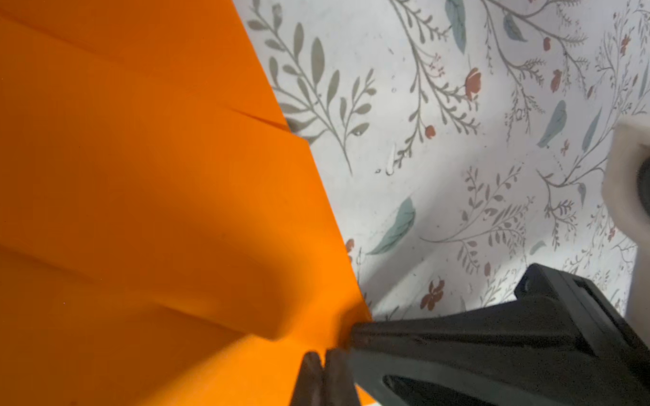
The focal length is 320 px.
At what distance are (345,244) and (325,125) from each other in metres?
0.04

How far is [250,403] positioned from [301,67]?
0.10 m

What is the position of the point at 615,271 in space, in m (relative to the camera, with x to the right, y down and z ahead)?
(0.335, 0.074, 0.371)

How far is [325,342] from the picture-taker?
12.4 centimetres

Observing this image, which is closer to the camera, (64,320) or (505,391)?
(64,320)

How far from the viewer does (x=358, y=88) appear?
102 mm

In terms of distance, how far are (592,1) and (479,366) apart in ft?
0.65

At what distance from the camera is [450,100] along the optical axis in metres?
0.13

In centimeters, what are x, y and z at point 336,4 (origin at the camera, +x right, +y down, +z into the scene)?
(0.3, -5.4, 9.0)

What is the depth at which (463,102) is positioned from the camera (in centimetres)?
13.4

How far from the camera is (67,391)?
0.260 ft

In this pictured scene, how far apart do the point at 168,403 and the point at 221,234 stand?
4.9 centimetres

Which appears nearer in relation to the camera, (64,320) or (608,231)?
(64,320)

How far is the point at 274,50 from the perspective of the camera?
0.08 meters

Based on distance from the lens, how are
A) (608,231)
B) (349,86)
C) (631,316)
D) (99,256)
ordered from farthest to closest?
(608,231)
(631,316)
(349,86)
(99,256)

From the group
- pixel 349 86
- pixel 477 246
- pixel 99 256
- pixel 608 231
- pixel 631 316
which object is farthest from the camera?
pixel 608 231

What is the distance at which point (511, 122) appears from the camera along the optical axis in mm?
160

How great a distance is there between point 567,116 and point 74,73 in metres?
0.24

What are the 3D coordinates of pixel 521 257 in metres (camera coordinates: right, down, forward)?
(0.128, 0.033, 0.211)

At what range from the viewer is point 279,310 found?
106 mm

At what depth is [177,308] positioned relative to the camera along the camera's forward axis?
0.288 feet

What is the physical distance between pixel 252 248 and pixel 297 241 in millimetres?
15

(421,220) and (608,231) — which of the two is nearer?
(421,220)
